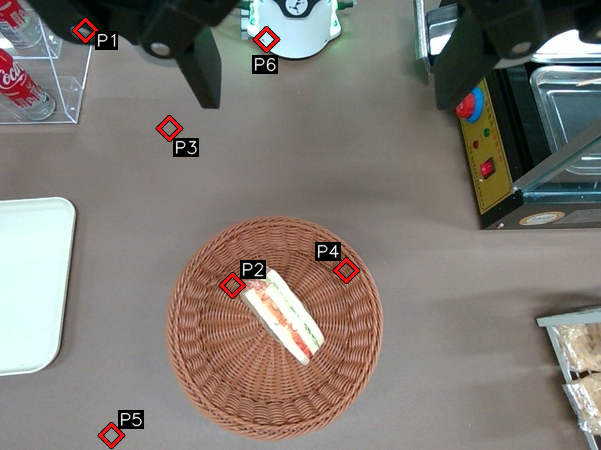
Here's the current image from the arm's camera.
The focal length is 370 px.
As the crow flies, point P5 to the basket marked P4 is thirty-nine centimetres.
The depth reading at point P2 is fifty-five centimetres.
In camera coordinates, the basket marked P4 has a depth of fifty-four centimetres.
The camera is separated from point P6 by sixty-nine centimetres.
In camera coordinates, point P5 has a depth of forty-nine centimetres.
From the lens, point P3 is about sixty-five centimetres away.
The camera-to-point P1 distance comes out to nine centimetres.
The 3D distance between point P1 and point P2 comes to forty-eight centimetres.
